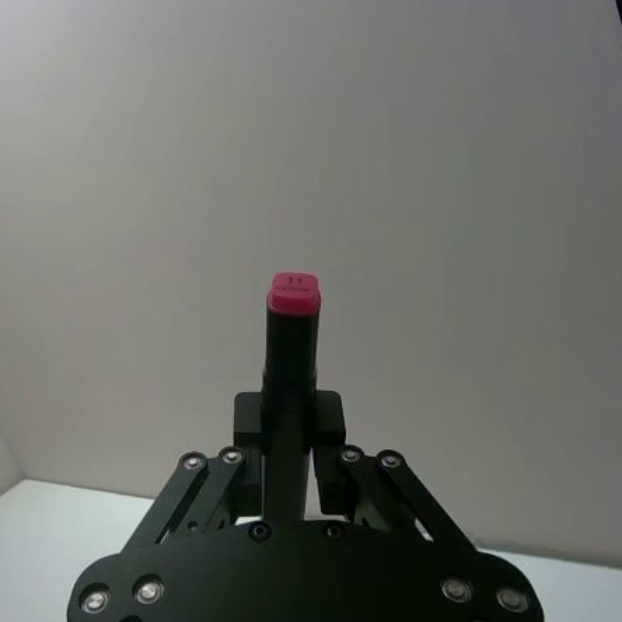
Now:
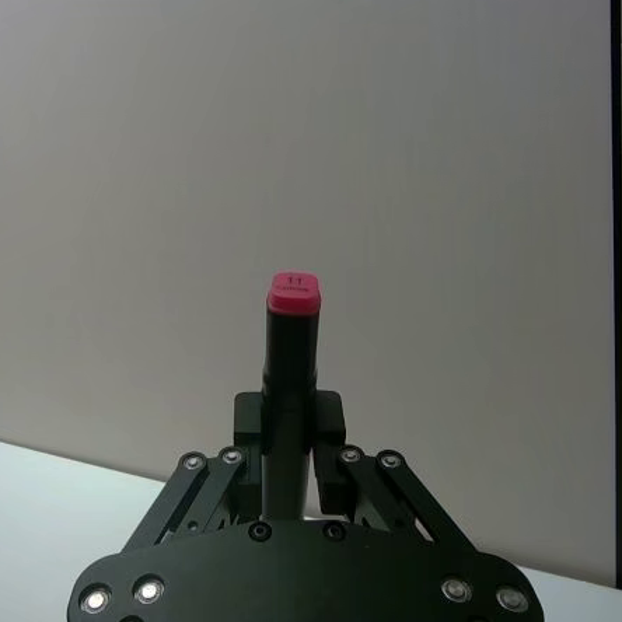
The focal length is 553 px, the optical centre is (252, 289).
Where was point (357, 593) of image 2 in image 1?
on the gripper
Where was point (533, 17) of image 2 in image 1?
[552, 65]
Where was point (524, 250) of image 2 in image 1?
[584, 265]
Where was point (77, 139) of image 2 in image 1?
[172, 220]
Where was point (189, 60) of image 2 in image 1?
[260, 143]
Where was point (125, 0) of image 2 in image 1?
[201, 103]
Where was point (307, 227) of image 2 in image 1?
[381, 270]
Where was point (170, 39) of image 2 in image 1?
[241, 129]
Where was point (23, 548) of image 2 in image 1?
hidden
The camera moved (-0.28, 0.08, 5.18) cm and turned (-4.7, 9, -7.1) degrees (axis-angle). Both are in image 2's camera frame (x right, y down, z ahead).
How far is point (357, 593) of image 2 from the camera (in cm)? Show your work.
Match in image 1: it moves with the camera, so can't triangulate
Depth by eye ≈ 10.3 cm
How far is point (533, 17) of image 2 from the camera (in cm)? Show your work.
Match in image 1: (552, 65)
Lens distortion: small
Corrected for the turn = (552, 65) rotated by (4.7, -9, 7.1) degrees = (482, 62)
Parallax in x = 482 - 533 = -51 px
Pixels from centre = 482 - 252 = 230 px
Depth = (focal length · move right - pixels from centre · move ahead) / parallax = (553 · (-0.28) - 230 · 5.18) / (-51) = (-154.84 - 1191.4) / (-51) = -1346.24 / (-51) = 26.4 cm
